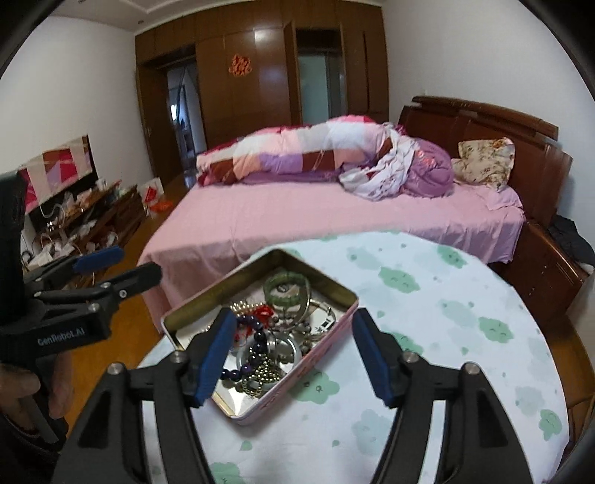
How far into the scene is the point at <446, 125>, counting from the camera?
In this image, the depth of the point at <446, 125> is roughly 1.37 meters.

distance from camera to the point at <318, 181>?
From where the picture was taken, the point at <318, 181> is about 1.08 meters away.

How far away does the point at <132, 194> sit from the point where this was shot?
The point at <132, 194> lies at roughly 1.75 meters from the camera.

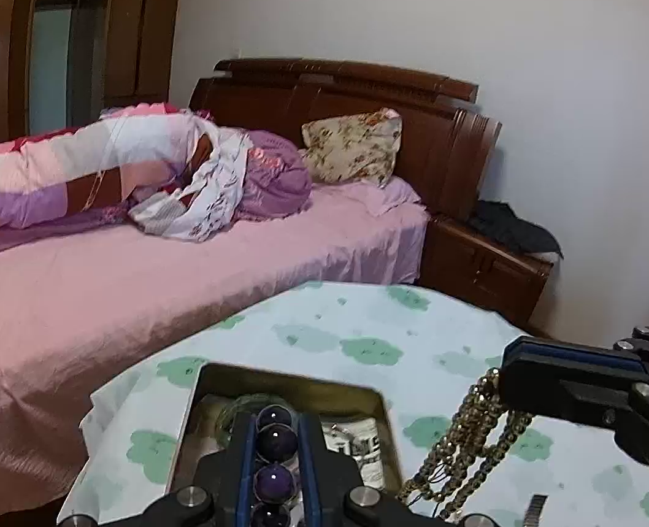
How far into the scene is the point at <506, 246>, counting from the camera?
In this image, the depth of the point at <506, 246> is roughly 1.36 meters.

distance from camera to the point at <330, 526>?
From where the picture was taken, the point at <330, 526> is about 0.06 meters away.

How far away does the point at <98, 381> sit from the point where this was shot?
The point at <98, 381> lies at roughly 0.53 meters from the camera.

